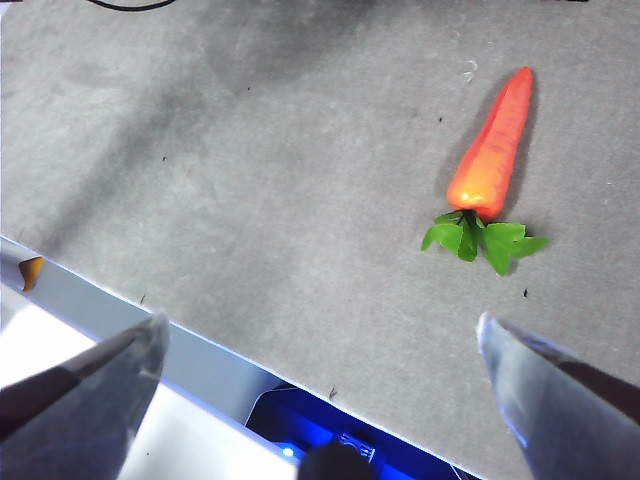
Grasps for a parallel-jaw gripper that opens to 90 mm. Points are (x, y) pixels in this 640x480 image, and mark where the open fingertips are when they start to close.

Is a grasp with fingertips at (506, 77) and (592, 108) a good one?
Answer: No

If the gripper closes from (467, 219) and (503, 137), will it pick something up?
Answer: No

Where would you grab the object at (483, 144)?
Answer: [[457, 151], [531, 173]]

